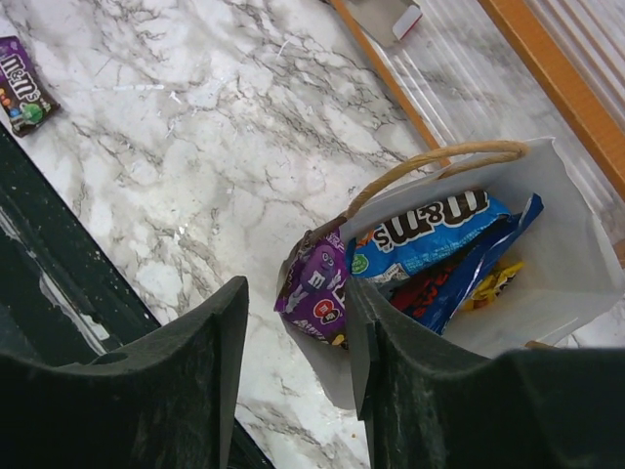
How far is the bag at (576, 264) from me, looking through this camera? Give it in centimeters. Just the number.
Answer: 20.5
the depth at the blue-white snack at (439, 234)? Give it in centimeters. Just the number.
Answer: 24.9
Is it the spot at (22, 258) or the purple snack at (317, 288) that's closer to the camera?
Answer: purple snack at (317, 288)
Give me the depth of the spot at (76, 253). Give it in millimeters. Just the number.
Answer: 429
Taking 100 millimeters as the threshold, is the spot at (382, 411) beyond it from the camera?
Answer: nope
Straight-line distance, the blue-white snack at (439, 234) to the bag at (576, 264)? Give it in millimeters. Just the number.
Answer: 76
